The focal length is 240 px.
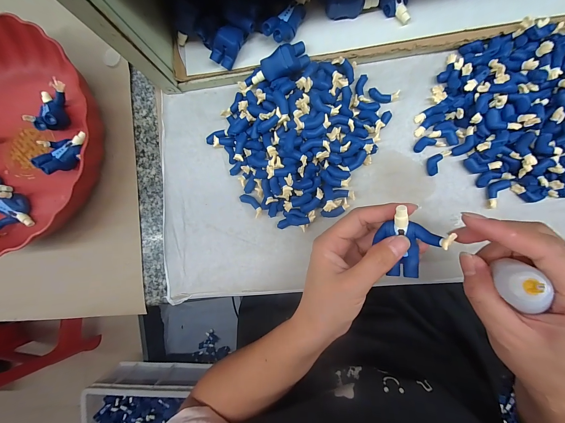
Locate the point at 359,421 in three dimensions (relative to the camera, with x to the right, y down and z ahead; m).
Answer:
(0.060, 0.163, 0.186)

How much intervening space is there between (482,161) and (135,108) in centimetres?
36.7

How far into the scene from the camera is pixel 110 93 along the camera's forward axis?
0.29m

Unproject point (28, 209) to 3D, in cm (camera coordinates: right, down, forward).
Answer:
(-29.8, -0.2, 28.2)

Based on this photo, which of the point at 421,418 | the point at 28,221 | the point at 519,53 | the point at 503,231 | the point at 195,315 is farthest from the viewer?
the point at 195,315

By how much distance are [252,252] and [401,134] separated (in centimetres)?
19.6

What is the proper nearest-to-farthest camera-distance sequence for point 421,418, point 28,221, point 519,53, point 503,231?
point 503,231, point 421,418, point 519,53, point 28,221

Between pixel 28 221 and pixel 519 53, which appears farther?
pixel 28 221

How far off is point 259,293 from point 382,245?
0.14m

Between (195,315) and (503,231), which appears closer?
(503,231)

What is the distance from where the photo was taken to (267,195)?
246 millimetres

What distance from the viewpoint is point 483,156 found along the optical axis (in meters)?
0.23

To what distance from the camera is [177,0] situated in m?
0.22

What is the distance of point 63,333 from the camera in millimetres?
900

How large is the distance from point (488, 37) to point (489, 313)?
0.24 meters

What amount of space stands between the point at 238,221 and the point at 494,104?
0.868 ft

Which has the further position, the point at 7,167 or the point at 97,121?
the point at 7,167

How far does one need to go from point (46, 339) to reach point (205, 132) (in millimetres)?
1485

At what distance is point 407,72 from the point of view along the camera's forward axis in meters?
0.25

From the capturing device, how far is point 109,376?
2.673 ft

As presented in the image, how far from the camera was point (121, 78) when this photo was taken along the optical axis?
29.7cm

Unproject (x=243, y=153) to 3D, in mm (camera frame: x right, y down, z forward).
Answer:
(-40, -59, 245)

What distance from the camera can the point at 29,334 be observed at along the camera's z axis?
1.08 m
